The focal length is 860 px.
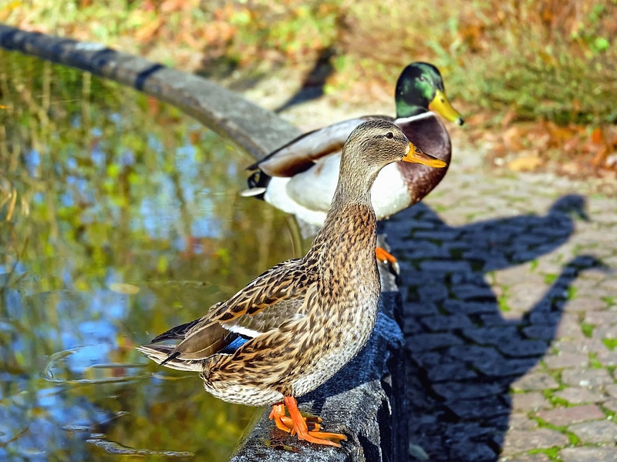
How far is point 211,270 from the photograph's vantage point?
12.9ft

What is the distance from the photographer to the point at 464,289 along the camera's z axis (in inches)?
190

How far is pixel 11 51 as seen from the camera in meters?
7.62

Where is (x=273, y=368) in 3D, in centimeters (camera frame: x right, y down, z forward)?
(-10, 39, 240)

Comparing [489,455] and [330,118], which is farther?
[330,118]

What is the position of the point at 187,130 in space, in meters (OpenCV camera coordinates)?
(-0.80, -0.66, 5.63)

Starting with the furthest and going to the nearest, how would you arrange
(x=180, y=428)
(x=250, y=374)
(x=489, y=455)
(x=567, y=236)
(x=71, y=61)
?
(x=71, y=61) → (x=567, y=236) → (x=489, y=455) → (x=180, y=428) → (x=250, y=374)

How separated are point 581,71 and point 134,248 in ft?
13.0

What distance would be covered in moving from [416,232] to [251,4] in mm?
5578

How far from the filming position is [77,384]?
309cm

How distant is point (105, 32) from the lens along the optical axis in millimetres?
9912

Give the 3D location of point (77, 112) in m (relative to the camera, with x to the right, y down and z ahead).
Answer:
(-1.65, -0.85, 6.09)

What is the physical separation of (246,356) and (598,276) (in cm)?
304

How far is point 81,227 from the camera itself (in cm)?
441

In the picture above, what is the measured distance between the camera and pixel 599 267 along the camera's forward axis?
4975mm

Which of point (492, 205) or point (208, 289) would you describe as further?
point (492, 205)

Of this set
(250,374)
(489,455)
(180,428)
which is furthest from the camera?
(489,455)

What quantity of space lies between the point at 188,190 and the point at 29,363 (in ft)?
6.00

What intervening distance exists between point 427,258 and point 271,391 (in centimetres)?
286

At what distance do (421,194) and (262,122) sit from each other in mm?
1597

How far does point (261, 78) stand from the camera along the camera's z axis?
28.8 ft

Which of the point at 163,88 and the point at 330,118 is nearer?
the point at 163,88

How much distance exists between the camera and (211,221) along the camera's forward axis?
4.49 meters
